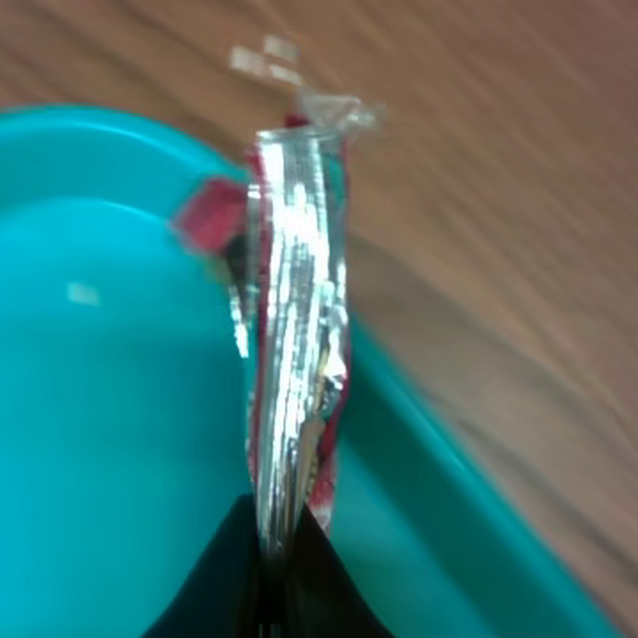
The gripper's vertical error to the red-and-silver wrapper, expressed in its own frame, is 5 cm up.
